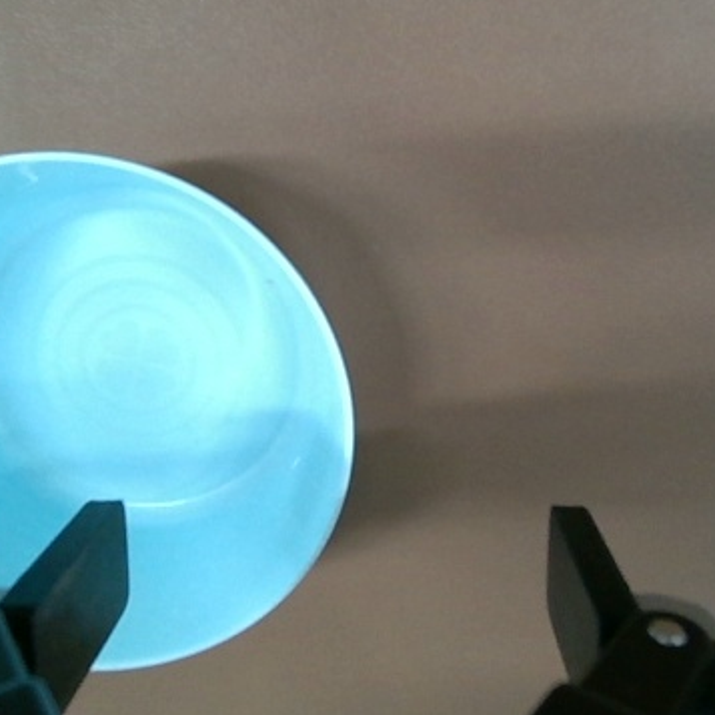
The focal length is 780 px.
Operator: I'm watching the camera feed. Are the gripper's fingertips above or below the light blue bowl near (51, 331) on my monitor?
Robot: Below.
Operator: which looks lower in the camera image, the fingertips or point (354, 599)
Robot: Point (354, 599).
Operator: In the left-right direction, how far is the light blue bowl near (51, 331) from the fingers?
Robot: Left: 7.9 cm.
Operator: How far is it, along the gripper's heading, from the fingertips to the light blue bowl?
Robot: 4.2 cm.
